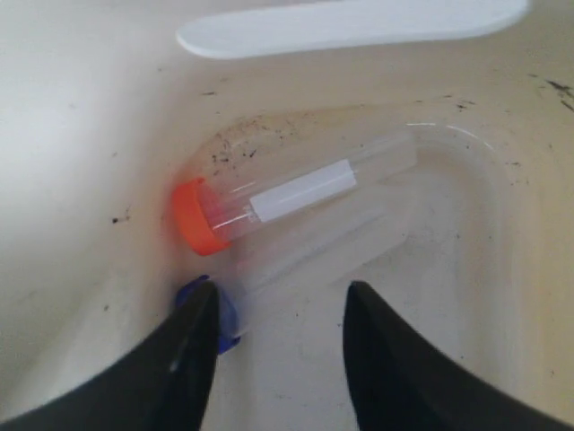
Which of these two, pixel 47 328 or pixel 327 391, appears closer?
pixel 47 328

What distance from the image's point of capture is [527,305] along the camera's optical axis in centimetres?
18.8

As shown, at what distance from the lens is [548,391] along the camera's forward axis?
18.8 centimetres

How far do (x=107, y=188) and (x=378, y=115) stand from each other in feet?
0.374

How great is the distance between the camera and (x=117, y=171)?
0.148 m

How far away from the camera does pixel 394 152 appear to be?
0.637 feet

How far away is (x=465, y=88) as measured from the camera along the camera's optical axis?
160 mm

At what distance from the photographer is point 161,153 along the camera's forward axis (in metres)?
0.169

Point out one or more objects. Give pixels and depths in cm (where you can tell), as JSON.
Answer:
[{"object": "blue cap", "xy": [223, 314]}, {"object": "orange-red cap", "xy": [195, 216], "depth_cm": 18.4}]

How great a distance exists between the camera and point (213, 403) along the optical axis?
0.697 ft

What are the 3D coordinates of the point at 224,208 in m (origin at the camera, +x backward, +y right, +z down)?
(-0.205, -0.028, 0.005)

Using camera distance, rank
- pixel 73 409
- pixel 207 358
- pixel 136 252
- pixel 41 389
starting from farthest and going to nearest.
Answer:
pixel 136 252
pixel 41 389
pixel 207 358
pixel 73 409

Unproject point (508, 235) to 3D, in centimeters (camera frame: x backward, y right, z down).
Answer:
(-18.8, 9.4, 1.6)

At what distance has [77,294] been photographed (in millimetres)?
142

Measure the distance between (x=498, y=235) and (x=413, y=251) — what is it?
0.036 meters

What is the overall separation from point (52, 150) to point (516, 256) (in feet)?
0.582

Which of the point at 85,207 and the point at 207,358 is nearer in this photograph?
the point at 207,358

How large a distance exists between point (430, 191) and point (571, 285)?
0.217 ft
